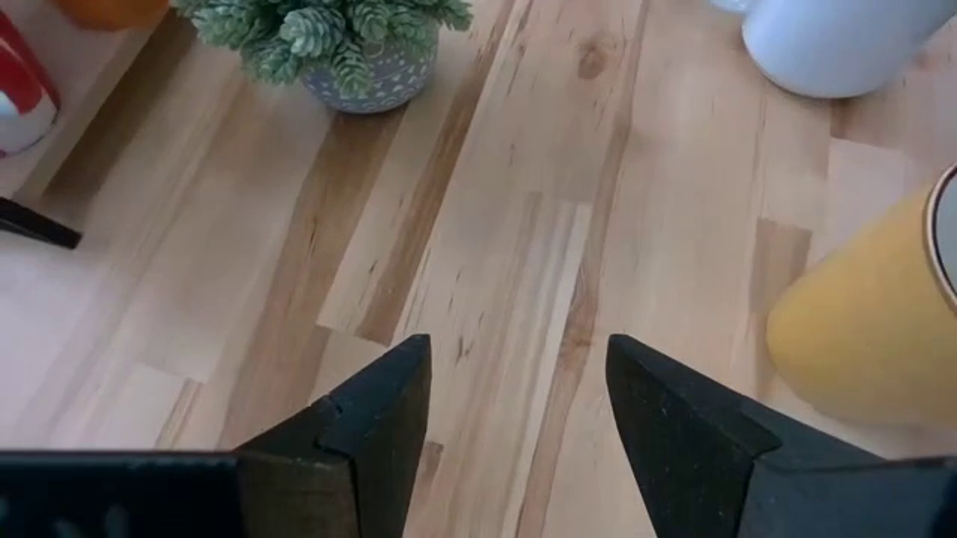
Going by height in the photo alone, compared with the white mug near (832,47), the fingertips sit lower.
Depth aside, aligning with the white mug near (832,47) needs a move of 19.1 cm right and 8.4 cm up.
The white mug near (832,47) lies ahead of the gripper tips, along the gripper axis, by 20.8 cm.
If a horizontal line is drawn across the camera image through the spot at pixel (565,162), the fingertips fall below it.
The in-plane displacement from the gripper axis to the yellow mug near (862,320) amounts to 13.5 cm right and 2.4 cm down.
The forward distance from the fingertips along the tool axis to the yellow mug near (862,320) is 7.0 cm.
